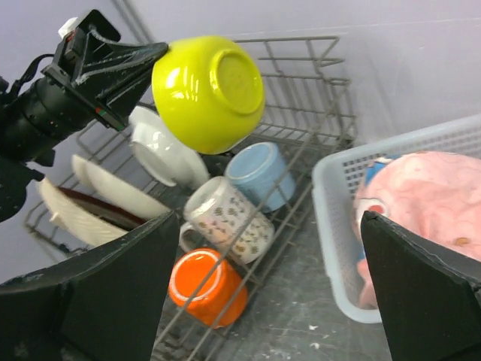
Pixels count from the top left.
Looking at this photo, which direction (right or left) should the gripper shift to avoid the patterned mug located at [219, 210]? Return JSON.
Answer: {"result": "right"}
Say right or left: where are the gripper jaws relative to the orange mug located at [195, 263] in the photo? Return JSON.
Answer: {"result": "right"}
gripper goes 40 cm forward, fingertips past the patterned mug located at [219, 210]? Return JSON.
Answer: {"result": true}
